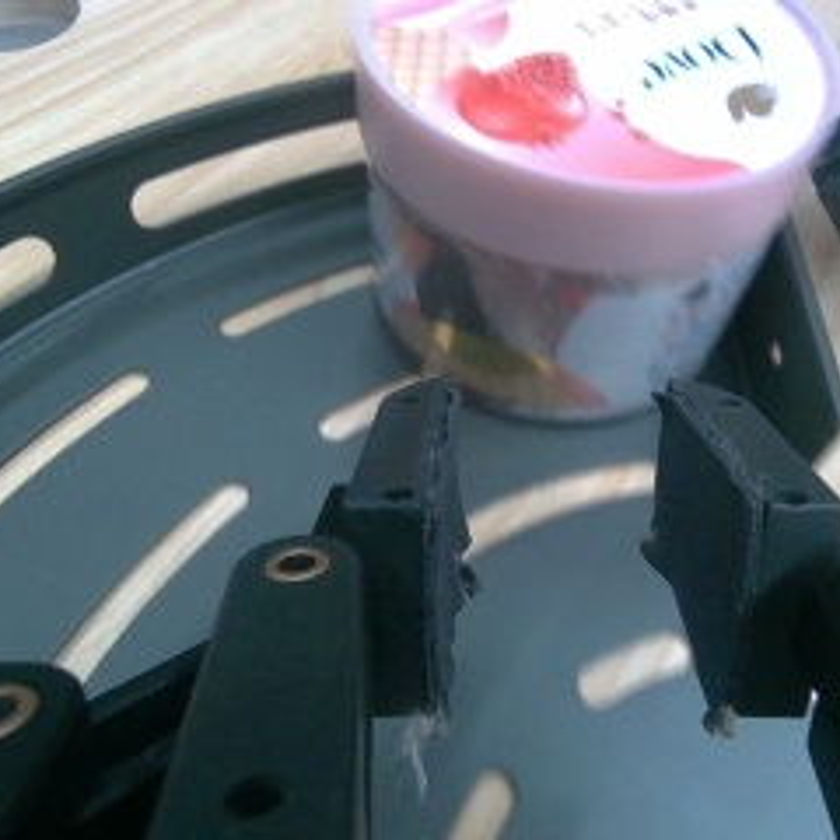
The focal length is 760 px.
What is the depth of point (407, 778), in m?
0.137
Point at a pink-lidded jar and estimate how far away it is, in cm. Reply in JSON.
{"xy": [596, 131], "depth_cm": 13.2}
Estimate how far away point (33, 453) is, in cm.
16.6
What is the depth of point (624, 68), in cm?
14.2
